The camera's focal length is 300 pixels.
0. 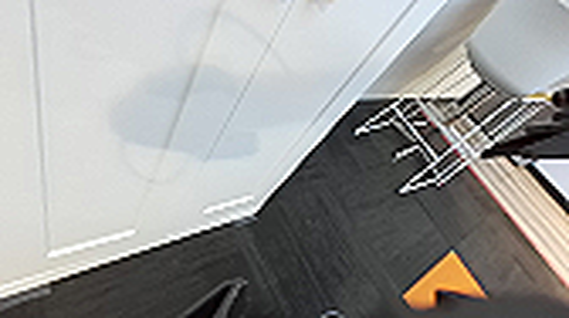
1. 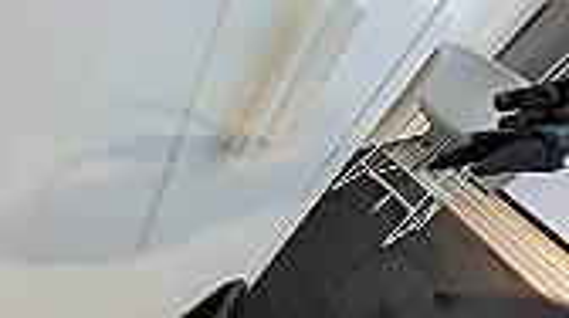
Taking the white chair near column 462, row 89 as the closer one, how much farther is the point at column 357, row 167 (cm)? 96.3
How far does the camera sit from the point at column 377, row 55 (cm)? 49.0
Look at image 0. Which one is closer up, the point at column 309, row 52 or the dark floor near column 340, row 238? point at column 309, row 52
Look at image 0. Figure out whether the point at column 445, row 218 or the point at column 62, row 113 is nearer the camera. point at column 62, row 113
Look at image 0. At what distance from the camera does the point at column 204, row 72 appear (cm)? 47.6
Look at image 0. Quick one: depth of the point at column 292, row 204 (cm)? 143.4
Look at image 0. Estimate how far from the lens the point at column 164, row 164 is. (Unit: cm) 63.0
